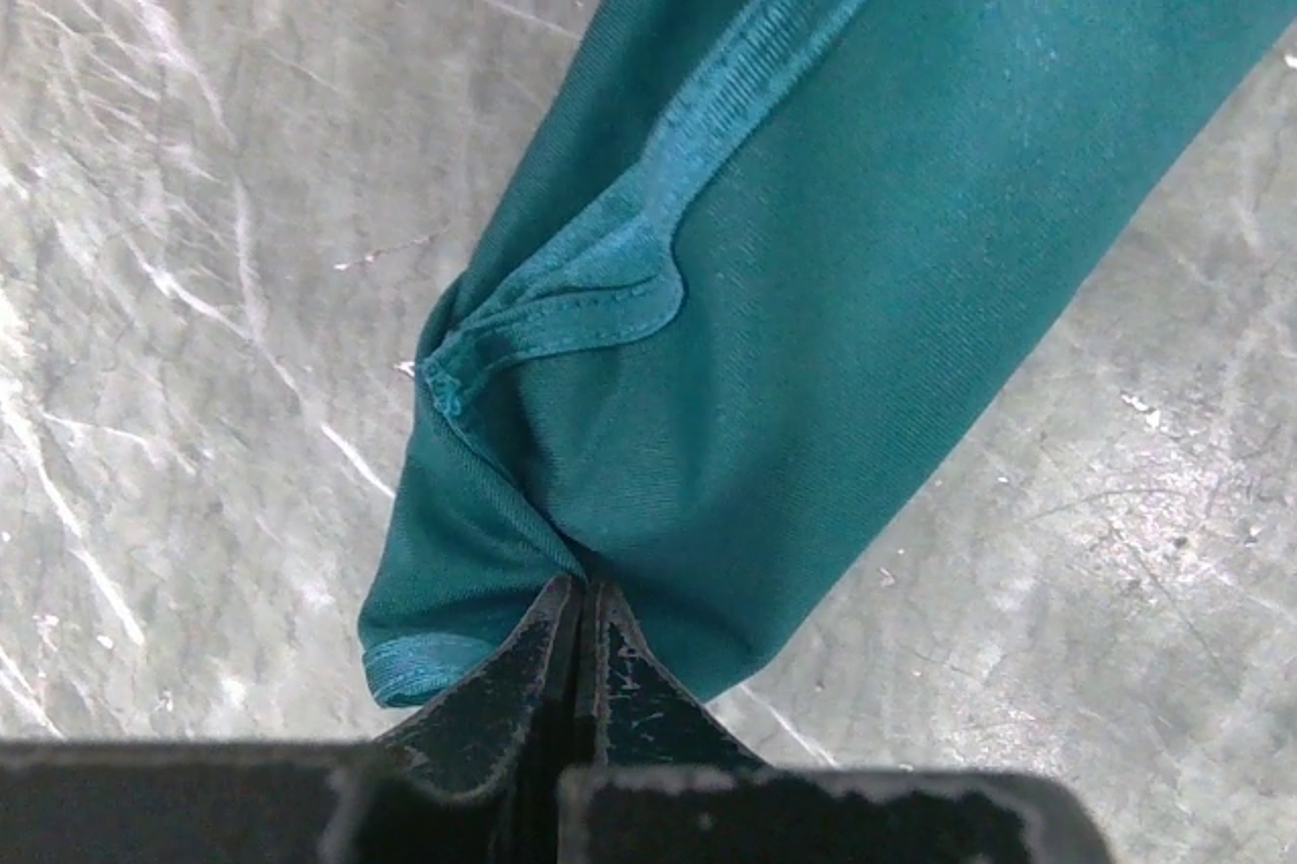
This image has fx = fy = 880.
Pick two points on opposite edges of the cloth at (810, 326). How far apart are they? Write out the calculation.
Real size ≈ 7.9 cm
Endpoints: (547, 118), (955, 441)
Size in pixels = √((955 - 547)² + (441 - 118)²) = 520 px
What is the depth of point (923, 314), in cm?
11.7
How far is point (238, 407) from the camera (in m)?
0.181
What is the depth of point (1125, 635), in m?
0.147
